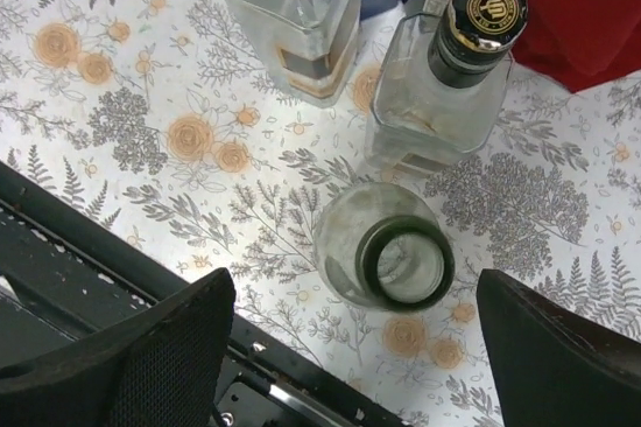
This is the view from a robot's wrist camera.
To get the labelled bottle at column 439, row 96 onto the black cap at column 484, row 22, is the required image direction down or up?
up

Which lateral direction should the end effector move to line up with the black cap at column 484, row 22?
right

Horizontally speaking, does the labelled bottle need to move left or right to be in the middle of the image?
left

